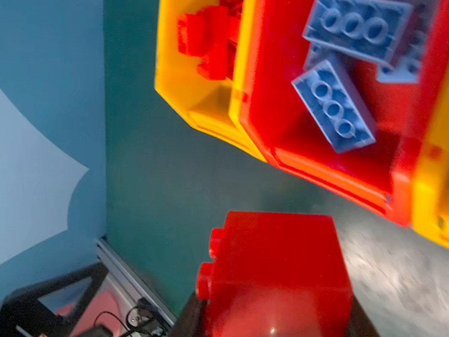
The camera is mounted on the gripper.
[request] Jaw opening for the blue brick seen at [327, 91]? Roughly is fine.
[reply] Around 3 centimetres, I'd say.
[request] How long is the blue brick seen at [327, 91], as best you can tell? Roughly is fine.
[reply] Somewhere around 6 centimetres.
